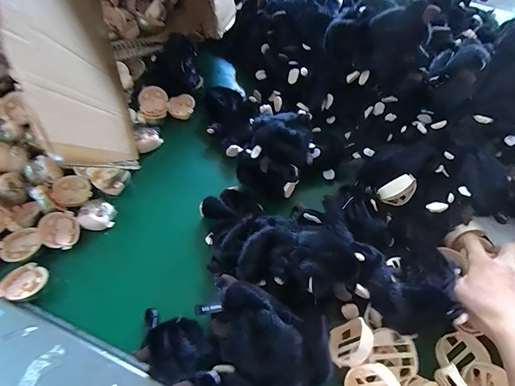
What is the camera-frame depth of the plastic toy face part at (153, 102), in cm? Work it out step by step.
Opposite edges: (153, 85), (153, 120)
Real size across the view ≈ 6.0 cm
Size in the image = 120 - 85 = 35 px
Focal length ≈ 310 px
Distance = focal length × real size / size in the image = 310 × 6.0 / 35 = 53.1 cm
